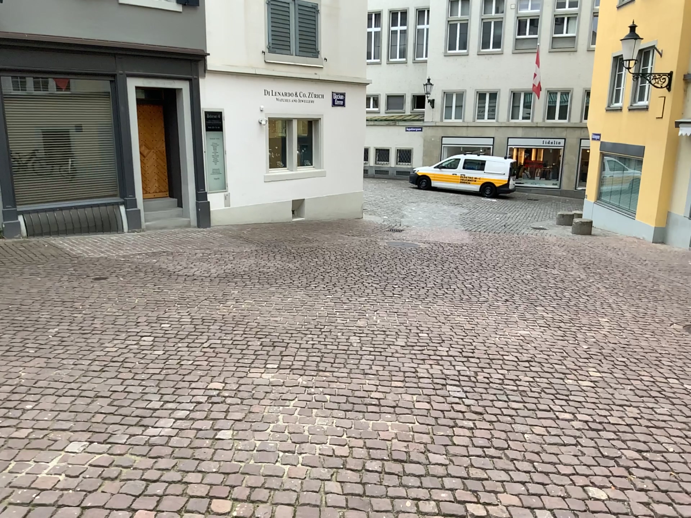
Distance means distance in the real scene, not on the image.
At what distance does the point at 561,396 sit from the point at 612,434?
0.59 m

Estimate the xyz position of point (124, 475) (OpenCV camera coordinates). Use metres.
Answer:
(-1.02, 1.02, 2.73)

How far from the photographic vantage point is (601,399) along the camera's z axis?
4105 millimetres

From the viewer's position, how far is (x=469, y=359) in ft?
16.0

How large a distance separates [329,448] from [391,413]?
0.64 m

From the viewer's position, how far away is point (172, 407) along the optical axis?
3.53 metres

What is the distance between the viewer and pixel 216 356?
464cm

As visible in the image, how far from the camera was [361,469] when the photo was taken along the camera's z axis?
2902 mm

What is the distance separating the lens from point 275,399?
3715mm

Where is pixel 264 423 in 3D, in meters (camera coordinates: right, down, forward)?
(-0.44, 0.96, 3.35)

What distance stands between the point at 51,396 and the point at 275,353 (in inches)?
68.1

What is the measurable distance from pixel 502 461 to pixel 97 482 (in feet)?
6.71

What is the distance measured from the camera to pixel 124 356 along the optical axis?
4.58 m

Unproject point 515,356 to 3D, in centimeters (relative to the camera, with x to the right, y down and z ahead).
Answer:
(153, 84, 500)

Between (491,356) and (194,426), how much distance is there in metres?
2.73

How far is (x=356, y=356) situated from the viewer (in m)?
4.82

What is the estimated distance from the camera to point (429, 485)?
9.18 ft
